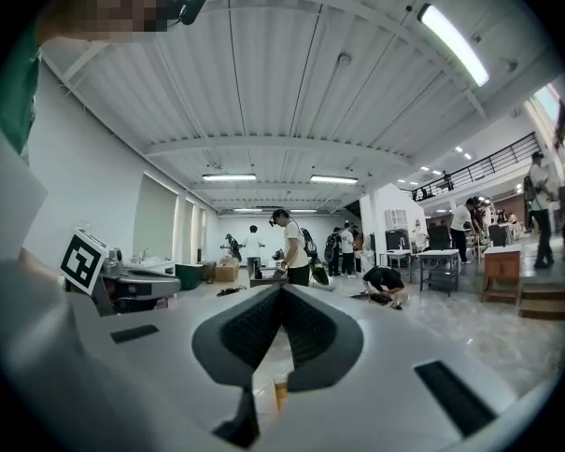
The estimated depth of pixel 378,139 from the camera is 79 in.
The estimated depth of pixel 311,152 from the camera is 102 in.
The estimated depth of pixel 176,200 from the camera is 144 in.
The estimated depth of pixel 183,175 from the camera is 126 in.
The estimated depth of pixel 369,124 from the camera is 67 in.
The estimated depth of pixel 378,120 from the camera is 62 in.
